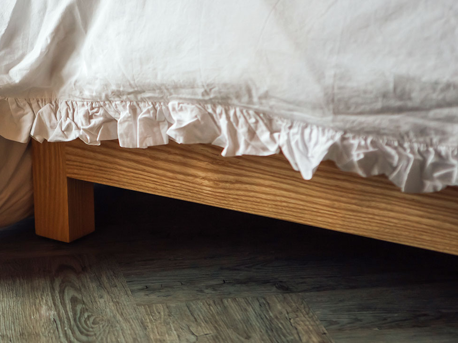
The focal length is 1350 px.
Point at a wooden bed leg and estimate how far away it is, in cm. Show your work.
Location: (60, 195)
Edges: (42, 142), (73, 240)
Apparent size = sqrt((73 - 42)**2 + (240 - 142)**2) = 103 px
Actual size ~ 18.9 cm
Distance from the camera = focal length * actual size / apparent size = 1350 * 18.9 / 103 = 247.7 cm
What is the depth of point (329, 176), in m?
2.148
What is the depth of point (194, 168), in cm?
229.1
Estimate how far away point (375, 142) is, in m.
1.997
